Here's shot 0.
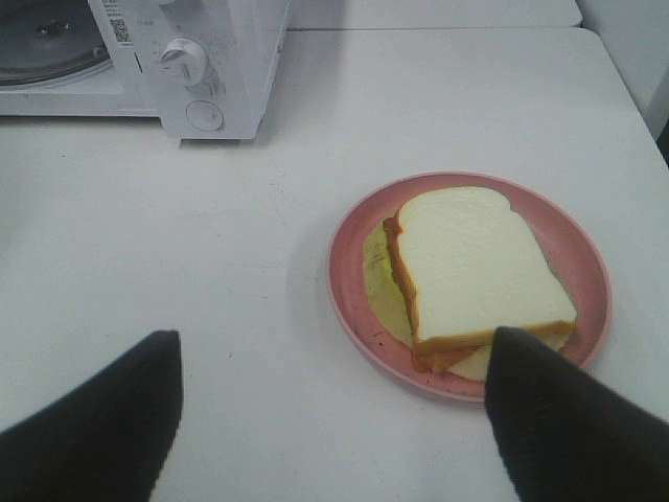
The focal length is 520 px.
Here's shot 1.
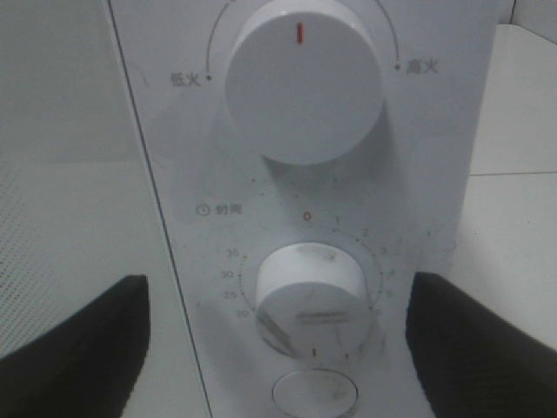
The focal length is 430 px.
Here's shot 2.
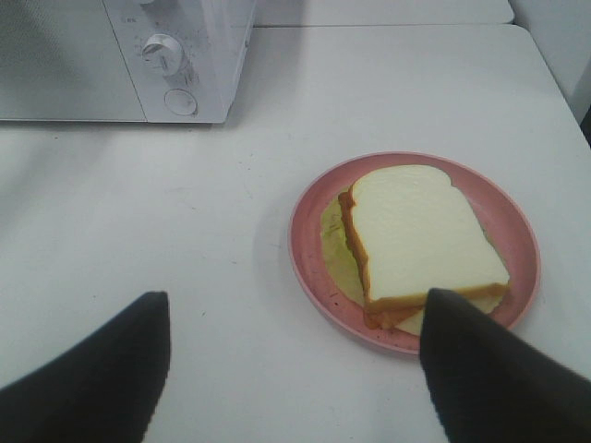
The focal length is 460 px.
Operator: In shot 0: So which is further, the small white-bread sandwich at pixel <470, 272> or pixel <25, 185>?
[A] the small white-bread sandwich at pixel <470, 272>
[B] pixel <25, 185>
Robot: [B]
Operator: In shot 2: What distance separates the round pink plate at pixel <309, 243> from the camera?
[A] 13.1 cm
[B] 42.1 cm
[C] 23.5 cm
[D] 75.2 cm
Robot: [B]
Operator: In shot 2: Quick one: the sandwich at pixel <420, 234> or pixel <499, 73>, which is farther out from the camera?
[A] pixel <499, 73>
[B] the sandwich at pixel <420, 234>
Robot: [A]
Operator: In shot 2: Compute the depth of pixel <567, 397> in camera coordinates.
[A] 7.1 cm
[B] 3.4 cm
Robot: [A]
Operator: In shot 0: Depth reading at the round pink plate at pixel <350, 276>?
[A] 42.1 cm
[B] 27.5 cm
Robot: [A]
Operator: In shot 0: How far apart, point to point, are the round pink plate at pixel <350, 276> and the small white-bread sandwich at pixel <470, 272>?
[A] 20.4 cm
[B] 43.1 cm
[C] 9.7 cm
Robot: [C]
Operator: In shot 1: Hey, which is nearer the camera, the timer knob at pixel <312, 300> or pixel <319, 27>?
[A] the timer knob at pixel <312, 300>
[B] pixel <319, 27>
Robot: [B]
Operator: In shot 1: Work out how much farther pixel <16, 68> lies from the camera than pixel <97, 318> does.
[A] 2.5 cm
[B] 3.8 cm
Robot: [A]
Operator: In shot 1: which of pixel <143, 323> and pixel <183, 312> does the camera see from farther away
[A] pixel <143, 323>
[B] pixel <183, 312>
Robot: [B]
